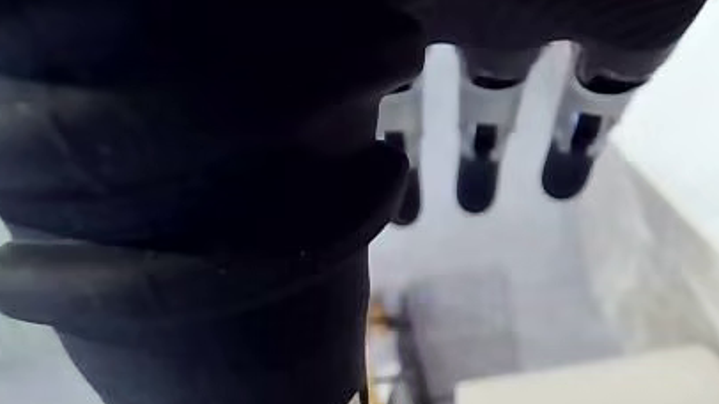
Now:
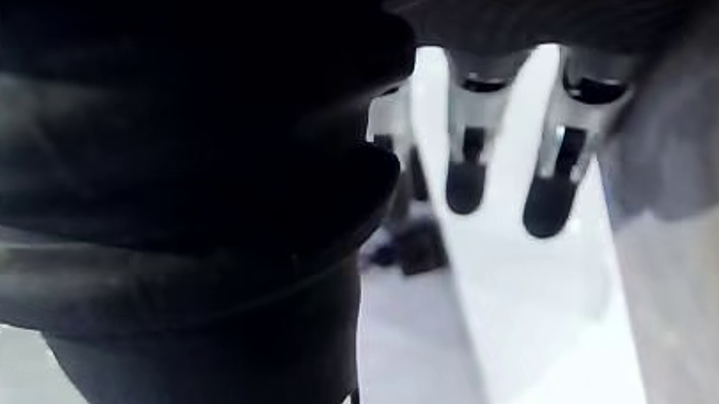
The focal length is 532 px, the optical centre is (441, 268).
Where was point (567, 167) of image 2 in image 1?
on the gripper
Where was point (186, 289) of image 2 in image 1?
on the gripper
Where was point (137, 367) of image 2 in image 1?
on the gripper
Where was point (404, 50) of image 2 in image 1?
on the gripper
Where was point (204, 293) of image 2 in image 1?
on the gripper
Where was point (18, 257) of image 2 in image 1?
on the gripper
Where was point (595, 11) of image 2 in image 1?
on the gripper
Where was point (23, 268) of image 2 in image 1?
on the gripper
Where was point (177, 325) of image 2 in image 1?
on the gripper
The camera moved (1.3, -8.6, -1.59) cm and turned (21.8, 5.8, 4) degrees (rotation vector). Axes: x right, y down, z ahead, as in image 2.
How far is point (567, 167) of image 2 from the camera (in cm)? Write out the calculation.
In image 1: it moves with the camera, so can't triangulate
Depth ≈ 15.4 cm
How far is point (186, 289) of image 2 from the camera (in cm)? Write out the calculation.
In image 1: it moves with the camera, so can't triangulate
Depth ≈ 6.4 cm
